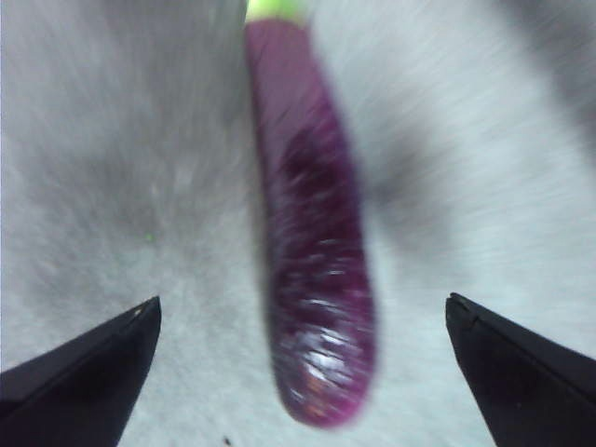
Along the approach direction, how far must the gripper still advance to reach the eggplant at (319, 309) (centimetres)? 0.8
